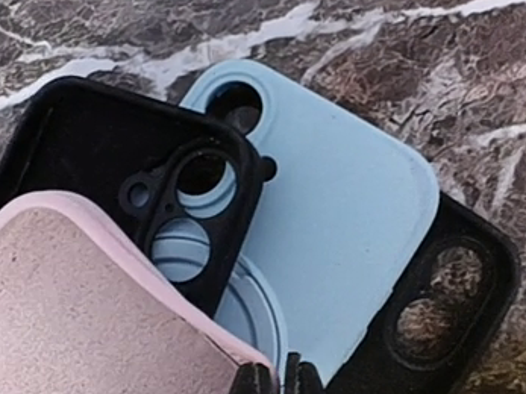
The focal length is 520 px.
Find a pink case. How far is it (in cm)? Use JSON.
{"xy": [50, 361], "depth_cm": 8.7}
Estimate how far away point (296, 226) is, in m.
0.126
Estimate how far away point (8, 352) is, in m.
0.087
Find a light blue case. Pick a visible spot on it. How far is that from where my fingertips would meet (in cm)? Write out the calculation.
Where the fingertips would meet: pixel (276, 384), depth ≈ 9.4 cm
Light blue case: pixel (346, 209), depth ≈ 12.5 cm
Forward = object depth - fingertip depth = 12.5 - 9.4 = 3.1 cm
Right of the fingertips ≈ 1.7 cm
Down from the fingertips ≈ -3.0 cm
Distance = √(forward² + right² + down²) = √(3.1² + 1.7² + (-3.0)²) = 4.6 cm
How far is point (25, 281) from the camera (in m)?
0.091
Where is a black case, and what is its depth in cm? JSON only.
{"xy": [97, 141], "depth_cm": 13.6}
